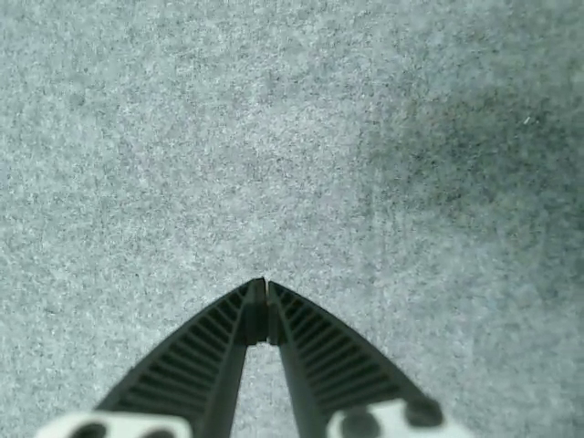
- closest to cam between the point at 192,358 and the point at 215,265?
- the point at 192,358
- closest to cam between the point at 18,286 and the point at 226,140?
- the point at 226,140
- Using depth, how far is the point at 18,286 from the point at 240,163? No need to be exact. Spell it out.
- six inches
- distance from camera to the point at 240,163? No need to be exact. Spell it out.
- nine inches
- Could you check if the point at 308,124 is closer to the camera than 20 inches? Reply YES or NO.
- YES
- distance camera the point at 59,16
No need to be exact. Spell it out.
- nine inches
